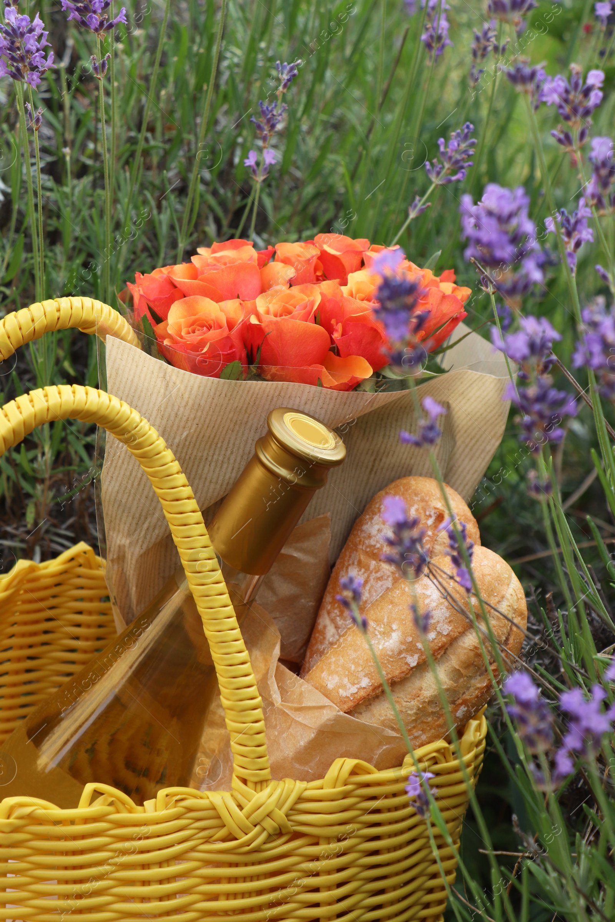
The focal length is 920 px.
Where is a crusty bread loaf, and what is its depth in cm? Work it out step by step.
Pixel: (410, 657)
Edges: (340, 707), (521, 587)
Apparent size = √((521 − 340)² + (707 − 587)²) = 217 px
Real size ≈ 12.2 cm
Depth = focal length × real size / apparent size = 920 × 12.2 / 217 = 51.7 cm
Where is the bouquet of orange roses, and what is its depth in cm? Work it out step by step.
Pixel: (284, 362)
Edges: (107, 445), (477, 334)
Apparent size = √((477 − 107)² + (445 − 334)²) = 386 px
Real size ≈ 22.8 cm
Depth = focal length × real size / apparent size = 920 × 22.8 / 386 = 54.3 cm
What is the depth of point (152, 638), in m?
0.55
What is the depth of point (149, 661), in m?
0.54
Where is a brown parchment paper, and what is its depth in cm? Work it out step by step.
Pixel: (241, 420)
Edges: (102, 484), (506, 404)
Apparent size = √((506 − 102)² + (484 − 404)²) = 412 px
Real size ≈ 24.9 cm
Depth = focal length × real size / apparent size = 920 × 24.9 / 412 = 55.6 cm
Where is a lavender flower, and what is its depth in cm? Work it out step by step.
Pixel: (271, 121)
Edges: (255, 213), (288, 63)
Apparent size = √((288 − 255)² + (213 − 63)²) = 154 px
Real size ≈ 10.0 cm
Depth = focal length × real size / apparent size = 920 × 10.0 / 154 = 59.7 cm
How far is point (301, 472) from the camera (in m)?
0.47
